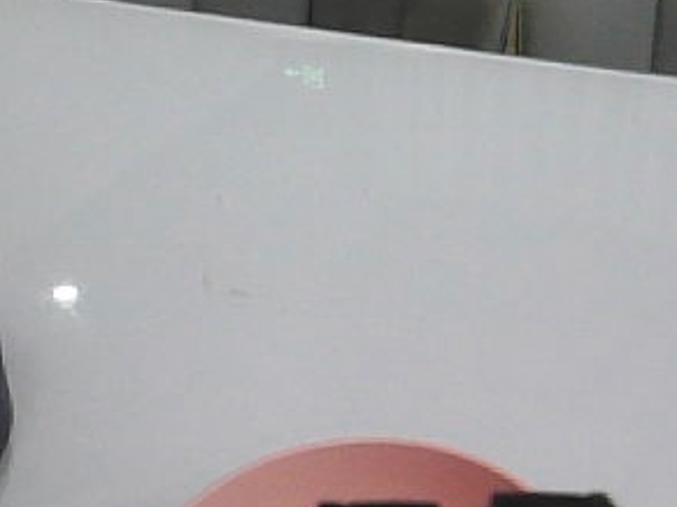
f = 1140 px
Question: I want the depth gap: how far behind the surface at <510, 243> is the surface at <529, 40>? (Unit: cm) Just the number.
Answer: 44.3

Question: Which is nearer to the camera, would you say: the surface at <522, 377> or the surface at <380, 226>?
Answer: surface at <522, 377>

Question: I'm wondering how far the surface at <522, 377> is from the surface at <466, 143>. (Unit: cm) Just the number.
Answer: 27.1

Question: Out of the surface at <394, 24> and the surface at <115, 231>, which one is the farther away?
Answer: surface at <394, 24>

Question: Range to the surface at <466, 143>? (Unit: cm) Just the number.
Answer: 77.0

